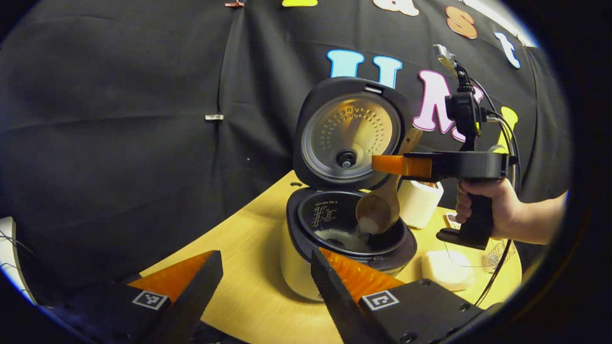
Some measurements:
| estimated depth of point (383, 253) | 266 mm |
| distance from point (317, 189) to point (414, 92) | 702 mm |
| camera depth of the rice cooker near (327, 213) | 455 mm |
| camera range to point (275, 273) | 357 mm |
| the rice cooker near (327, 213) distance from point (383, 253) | 203 mm |
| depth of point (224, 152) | 945 mm |
